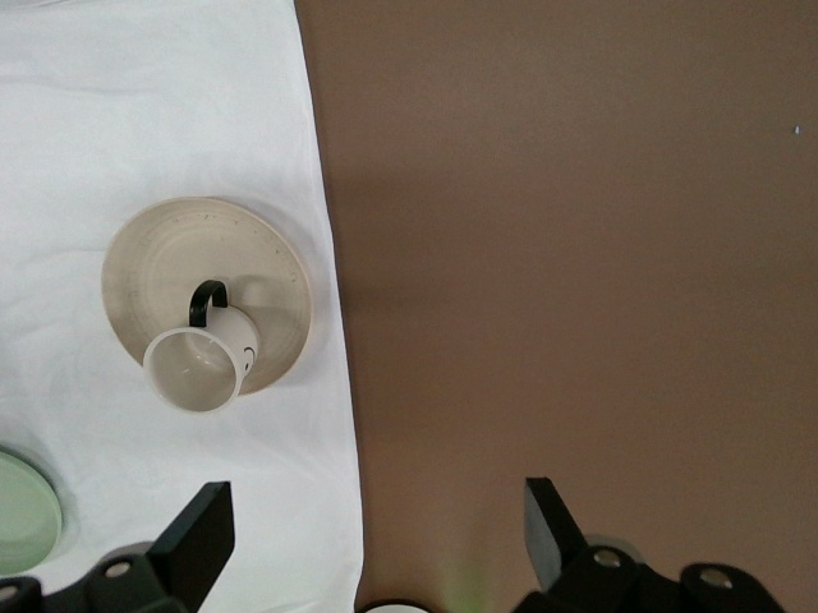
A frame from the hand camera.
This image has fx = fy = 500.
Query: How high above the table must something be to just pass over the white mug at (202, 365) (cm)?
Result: 9.4 centimeters
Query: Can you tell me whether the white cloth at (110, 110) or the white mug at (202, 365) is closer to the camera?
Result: the white cloth
